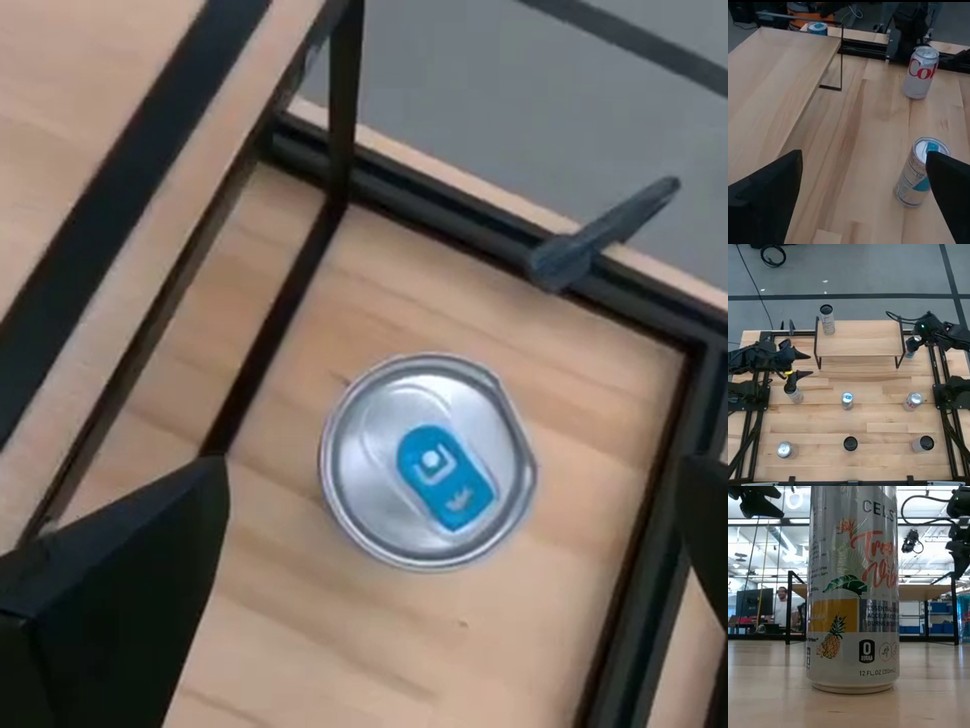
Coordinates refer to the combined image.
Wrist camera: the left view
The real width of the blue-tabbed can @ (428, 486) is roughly 5.1 cm.
